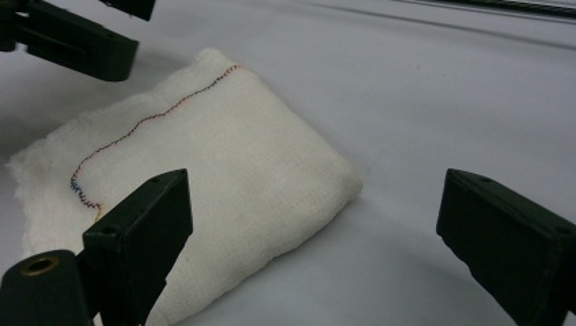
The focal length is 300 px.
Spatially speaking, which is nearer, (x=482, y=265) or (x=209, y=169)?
(x=482, y=265)

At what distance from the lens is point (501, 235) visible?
67 millimetres

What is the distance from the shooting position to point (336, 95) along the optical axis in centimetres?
17.0

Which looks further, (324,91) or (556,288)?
(324,91)

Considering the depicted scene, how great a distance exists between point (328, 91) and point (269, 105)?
0.127 feet

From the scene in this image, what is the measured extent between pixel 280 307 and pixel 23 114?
0.24 meters

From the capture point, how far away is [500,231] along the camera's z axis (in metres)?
0.07

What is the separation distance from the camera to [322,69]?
183mm

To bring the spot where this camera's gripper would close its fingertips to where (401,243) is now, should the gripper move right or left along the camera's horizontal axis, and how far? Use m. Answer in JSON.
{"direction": "right", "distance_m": 0.038}

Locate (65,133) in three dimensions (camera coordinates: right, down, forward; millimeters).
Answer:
(-149, -19, 197)

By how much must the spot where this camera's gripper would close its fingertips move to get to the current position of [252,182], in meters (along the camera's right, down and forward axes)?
(-0.025, 0.002, 0.021)

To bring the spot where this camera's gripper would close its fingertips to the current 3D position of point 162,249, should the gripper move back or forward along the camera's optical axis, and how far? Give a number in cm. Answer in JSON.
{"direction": "back", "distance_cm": 3.9}

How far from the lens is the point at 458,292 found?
0.11m

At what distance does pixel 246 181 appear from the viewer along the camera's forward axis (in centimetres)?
13.5

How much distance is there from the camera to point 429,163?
137 millimetres

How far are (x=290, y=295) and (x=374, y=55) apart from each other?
5.73 inches

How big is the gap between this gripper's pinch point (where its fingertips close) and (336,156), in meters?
0.02

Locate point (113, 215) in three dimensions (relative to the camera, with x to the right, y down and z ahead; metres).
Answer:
(-0.039, 0.012, 0.066)

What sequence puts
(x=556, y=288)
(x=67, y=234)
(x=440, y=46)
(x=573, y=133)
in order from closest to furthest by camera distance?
(x=556, y=288) → (x=573, y=133) → (x=67, y=234) → (x=440, y=46)

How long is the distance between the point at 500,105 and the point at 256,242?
0.14m

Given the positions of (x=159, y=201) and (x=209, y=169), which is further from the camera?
(x=209, y=169)

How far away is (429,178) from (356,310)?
0.215 feet

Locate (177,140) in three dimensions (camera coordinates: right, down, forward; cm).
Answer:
(-6.2, -1.2, 16.5)

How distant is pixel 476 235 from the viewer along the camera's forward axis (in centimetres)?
7.6

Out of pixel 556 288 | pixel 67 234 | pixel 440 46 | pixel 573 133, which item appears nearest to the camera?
pixel 556 288

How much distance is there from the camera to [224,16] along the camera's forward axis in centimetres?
23.8

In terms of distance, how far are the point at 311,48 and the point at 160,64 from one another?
0.11m
